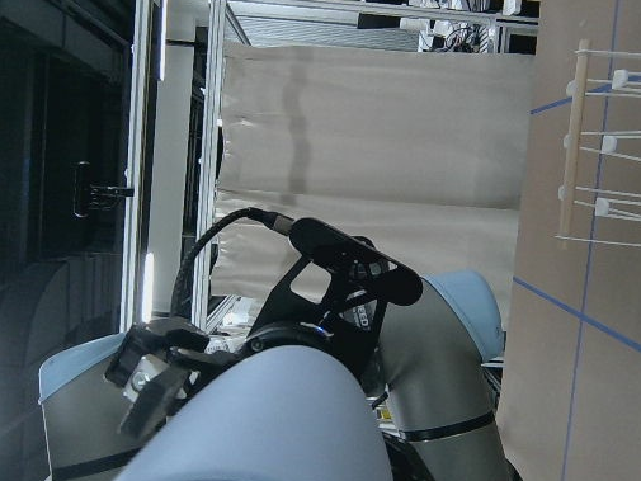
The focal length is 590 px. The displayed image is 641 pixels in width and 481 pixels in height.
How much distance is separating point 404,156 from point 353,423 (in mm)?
1822

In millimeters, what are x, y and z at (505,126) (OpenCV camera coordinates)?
(608, -375, 1891)

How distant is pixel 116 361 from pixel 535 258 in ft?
3.764

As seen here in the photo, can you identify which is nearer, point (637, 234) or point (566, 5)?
point (637, 234)

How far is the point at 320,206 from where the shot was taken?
6.367ft

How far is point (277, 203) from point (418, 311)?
1544mm

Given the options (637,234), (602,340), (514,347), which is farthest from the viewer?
(514,347)

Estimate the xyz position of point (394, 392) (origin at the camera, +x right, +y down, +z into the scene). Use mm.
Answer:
(56, 115, 442)

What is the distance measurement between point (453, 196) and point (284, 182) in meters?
0.562

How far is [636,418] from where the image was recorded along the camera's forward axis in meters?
0.819

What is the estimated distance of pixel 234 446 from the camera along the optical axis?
0.122 meters

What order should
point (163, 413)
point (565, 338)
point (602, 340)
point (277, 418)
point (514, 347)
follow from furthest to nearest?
point (514, 347), point (565, 338), point (602, 340), point (163, 413), point (277, 418)

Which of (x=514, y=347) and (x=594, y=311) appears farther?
(x=514, y=347)

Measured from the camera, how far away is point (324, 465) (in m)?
0.122

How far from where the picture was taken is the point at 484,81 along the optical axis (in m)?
1.883

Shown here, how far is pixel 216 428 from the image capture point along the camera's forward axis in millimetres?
130

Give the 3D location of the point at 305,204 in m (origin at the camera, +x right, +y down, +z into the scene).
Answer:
(-0.050, -0.118, 1.946)

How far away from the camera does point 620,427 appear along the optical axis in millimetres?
866

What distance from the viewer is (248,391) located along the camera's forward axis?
0.491 ft

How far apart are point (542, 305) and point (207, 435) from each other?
3.894ft

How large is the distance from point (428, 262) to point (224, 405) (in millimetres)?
1806

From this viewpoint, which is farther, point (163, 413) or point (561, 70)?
point (561, 70)

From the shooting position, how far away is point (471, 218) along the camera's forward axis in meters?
1.893
